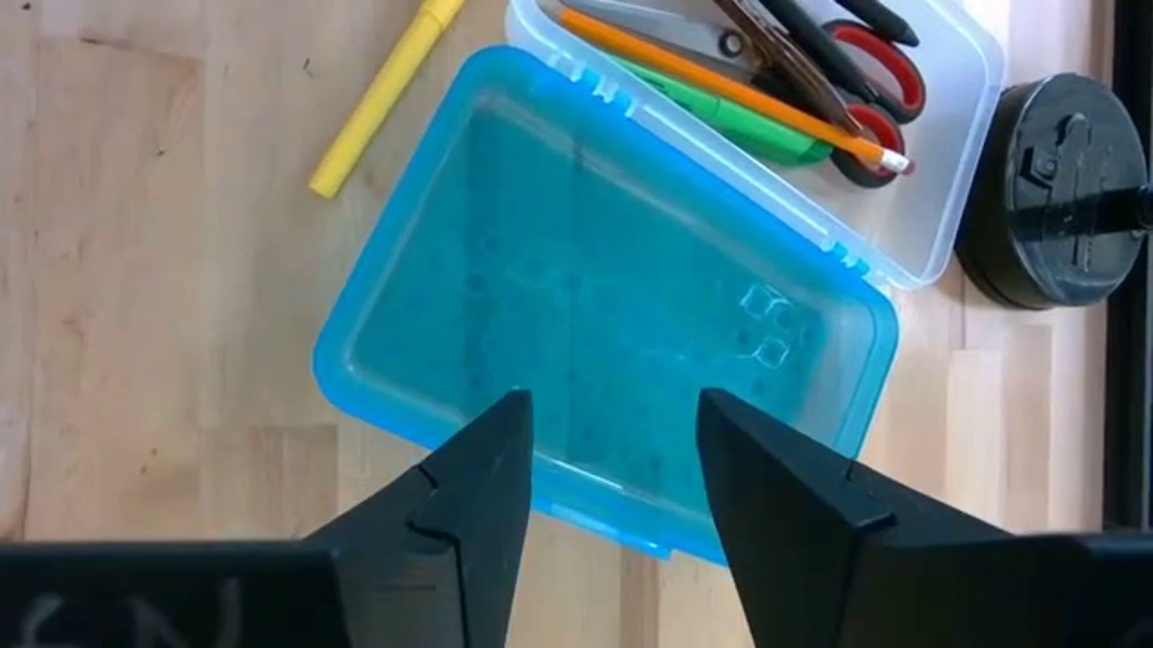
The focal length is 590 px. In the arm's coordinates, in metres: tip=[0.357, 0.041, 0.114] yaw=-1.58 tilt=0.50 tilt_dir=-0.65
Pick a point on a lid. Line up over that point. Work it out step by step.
Lid: pixel (573, 272)
Where the gripper would land: (500, 382)
Gap right in the picture ≈ 0.029 m
Gap up in the picture ≈ 0.043 m
Picture right, in the arm's axes = (cos(yaw), sin(yaw)) = (cos(-1.58), sin(-1.58)) = (-0.009, -1.000)
Picture up, in the arm's axes = (-sin(yaw), cos(yaw)) = (1.000, -0.009)
Move = gap right · picture right + gap up · picture up = 0.029 · (-0.009, -1.000) + 0.043 · (1.000, -0.009) = (0.043, -0.029) m
Target = tip + move = (0.357, 0.041) + (0.043, -0.029) = (0.400, 0.012) m
Length of the move = √(0.043² + (-0.029)²) = 0.052 m
Lined up to begin with (within 0.02 m)? 0.052 ≥ 0.02, so no
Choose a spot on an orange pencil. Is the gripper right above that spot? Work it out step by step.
Orange pencil: pixel (622, 44)
Where the gripper would land: (500, 382)
Gap right in the picture ≈ 0.043 m
Gap up in the picture ≈ 0.132 m
Picture right, in the arm's axes = (cos(yaw), sin(yaw)) = (cos(-1.58), sin(-1.58)) = (-0.009, -1.000)
Picture up, in the arm's axes = (-sin(yaw), cos(yaw)) = (1.000, -0.009)
Move = gap right · picture right + gap up · picture up = 0.043 · (-0.009, -1.000) + 0.132 · (1.000, -0.009) = (0.132, -0.044) m
Target = tip + move = (0.357, 0.041) + (0.132, -0.044) = (0.489, -0.003) m
Length of the move = √(0.132² + (-0.044)²) = 0.139 m
Lined up (within 0.02 m)? 0.139 ≥ 0.02, so no
